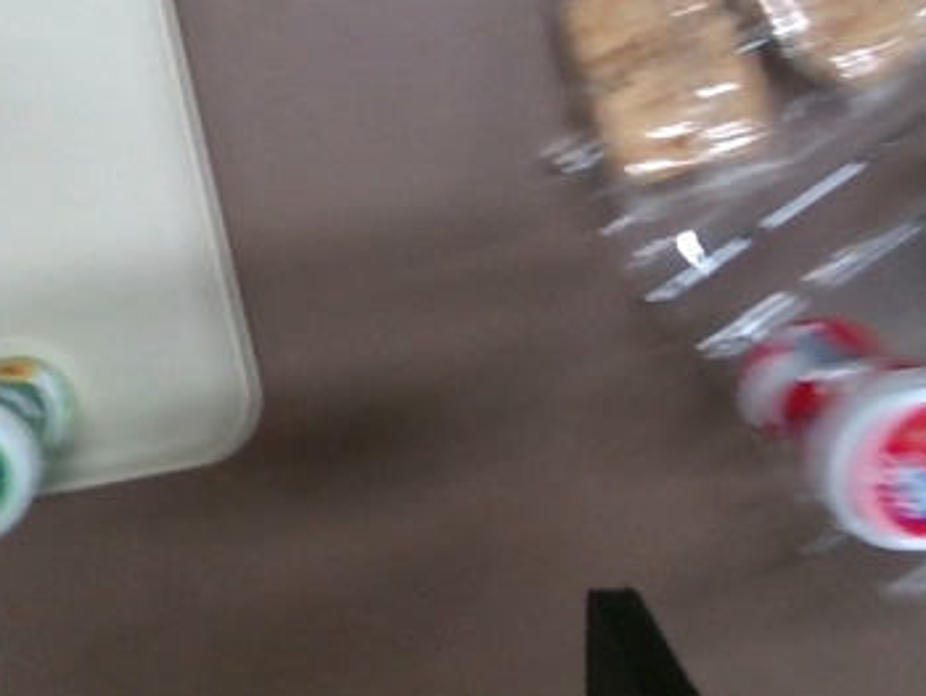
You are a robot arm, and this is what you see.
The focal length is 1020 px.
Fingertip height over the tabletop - 31 centimetres
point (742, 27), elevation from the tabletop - 2 centimetres
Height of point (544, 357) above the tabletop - 0 centimetres
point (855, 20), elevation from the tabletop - 4 centimetres
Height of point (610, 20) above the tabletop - 3 centimetres
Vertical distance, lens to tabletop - 46 centimetres
